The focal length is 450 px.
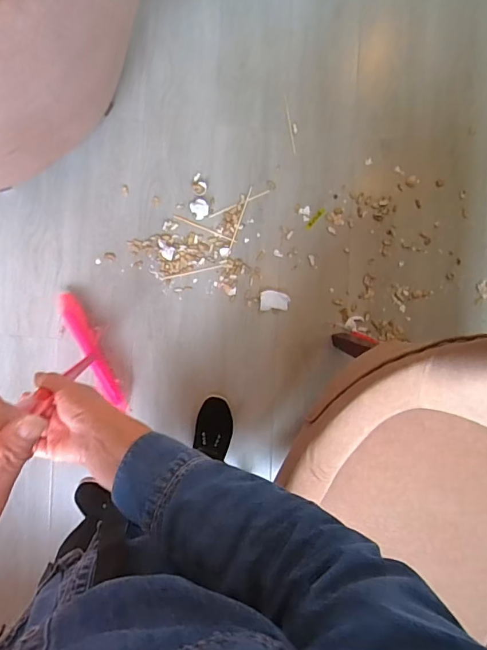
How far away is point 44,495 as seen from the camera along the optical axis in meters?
1.201

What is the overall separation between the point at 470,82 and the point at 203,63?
61.3 centimetres

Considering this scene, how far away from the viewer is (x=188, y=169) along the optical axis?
1132mm

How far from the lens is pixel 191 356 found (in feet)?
3.857

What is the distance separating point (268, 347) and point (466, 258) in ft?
1.721

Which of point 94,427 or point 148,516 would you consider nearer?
point 148,516

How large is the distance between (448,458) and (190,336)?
0.661 meters

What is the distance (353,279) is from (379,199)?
0.668 ft

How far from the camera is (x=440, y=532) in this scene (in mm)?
795

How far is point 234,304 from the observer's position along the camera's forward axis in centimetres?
116.8

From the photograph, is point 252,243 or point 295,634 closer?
point 295,634

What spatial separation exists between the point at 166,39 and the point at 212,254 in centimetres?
51.9

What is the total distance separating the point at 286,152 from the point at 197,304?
439 millimetres

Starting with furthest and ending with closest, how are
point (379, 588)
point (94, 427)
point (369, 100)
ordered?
1. point (369, 100)
2. point (94, 427)
3. point (379, 588)

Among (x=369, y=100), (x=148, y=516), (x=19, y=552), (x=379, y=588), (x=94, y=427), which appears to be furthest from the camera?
(x=19, y=552)

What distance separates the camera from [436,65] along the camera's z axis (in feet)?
3.297

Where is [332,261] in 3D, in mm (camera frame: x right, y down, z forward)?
(224, -160, 1140)

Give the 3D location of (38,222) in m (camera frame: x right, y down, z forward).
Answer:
(-0.520, -0.261, 1.145)

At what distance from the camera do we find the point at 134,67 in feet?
3.614

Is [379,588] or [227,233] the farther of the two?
[227,233]

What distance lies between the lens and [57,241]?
1.159 metres

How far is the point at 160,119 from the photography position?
3.633ft

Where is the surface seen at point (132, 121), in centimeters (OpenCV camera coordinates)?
(-27.4, -49.9, 110.8)
